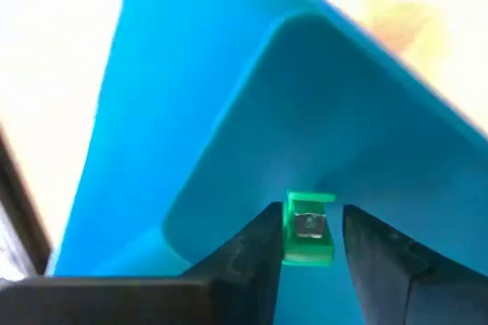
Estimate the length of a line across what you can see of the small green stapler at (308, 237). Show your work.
Actual size ≈ 2.6 cm
Edge pixels: (308, 265), (309, 192)
Apparent size = √((309 − 308)² + (265 − 192)²) = 73 px
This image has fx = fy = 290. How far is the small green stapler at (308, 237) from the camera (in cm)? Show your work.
Depth = focal length × actual size ÷ apparent size = 290 × 2.6 ÷ 73 = 10.3 cm
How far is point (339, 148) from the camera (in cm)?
12.4
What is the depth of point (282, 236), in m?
0.101
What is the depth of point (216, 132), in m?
0.142
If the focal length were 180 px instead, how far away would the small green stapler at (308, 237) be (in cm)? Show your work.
Depth = focal length × actual size ÷ apparent size = 180 × 2.6 ÷ 73 = 6.4 cm
